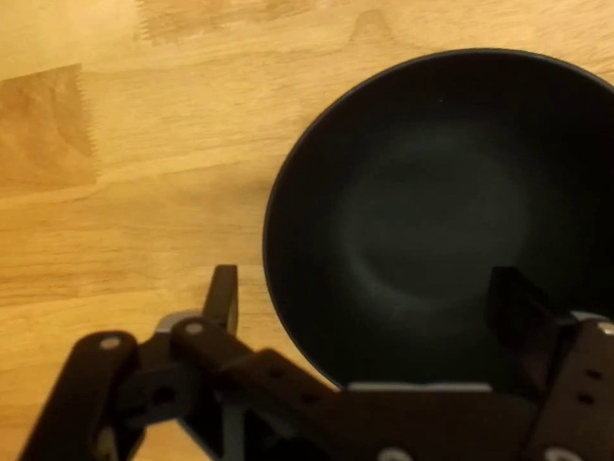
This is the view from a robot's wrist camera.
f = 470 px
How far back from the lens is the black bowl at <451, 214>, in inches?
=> 11.0 in.
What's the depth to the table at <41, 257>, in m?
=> About 0.318 m.
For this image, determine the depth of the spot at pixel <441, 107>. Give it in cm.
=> Approximately 24.6 cm.
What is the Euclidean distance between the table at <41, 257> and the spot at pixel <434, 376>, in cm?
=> That's roughly 26.9 cm.
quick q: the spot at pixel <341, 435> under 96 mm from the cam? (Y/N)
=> Y
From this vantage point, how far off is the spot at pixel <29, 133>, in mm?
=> The depth is 303 mm.
